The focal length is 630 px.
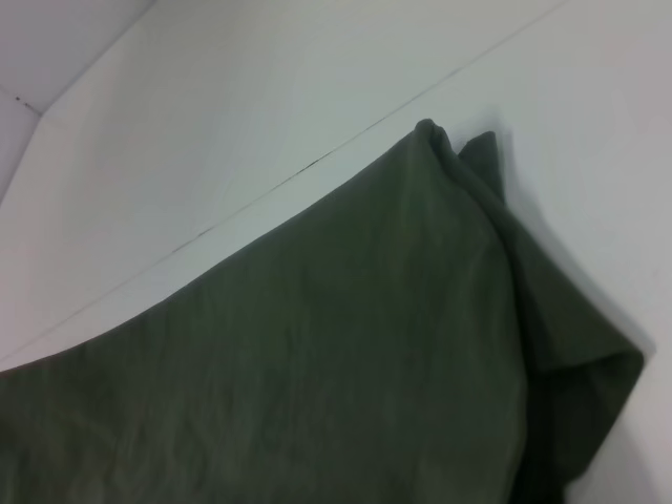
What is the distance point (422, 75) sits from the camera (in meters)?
0.405

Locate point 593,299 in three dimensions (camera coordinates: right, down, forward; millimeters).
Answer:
(98, 17, 249)

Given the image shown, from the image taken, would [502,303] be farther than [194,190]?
No

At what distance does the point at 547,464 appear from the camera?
23.0 centimetres

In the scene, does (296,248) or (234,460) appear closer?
(234,460)

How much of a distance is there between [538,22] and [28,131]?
1053 millimetres

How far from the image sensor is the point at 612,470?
0.700ft

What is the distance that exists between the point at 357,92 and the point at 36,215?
0.594 metres

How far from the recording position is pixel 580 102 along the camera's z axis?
30.4 cm

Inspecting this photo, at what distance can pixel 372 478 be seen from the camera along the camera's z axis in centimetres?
26.9

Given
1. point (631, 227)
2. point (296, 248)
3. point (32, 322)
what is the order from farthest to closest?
point (32, 322) > point (296, 248) > point (631, 227)

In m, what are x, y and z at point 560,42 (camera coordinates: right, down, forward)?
(0.114, -0.110, 0.334)

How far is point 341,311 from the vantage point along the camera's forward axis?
0.336m

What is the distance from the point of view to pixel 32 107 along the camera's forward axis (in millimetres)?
1175

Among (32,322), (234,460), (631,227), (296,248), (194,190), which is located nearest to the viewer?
(631,227)

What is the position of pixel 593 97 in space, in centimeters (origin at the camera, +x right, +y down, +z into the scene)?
(11.8, -7.4, 30.0)

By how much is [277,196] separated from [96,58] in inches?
31.26

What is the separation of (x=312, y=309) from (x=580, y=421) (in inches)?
6.45

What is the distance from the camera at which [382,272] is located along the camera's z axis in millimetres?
328

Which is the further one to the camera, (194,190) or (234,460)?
(194,190)

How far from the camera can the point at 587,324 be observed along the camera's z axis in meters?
0.240

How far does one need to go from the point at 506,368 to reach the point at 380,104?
22.3 centimetres

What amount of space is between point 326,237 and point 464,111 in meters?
0.108
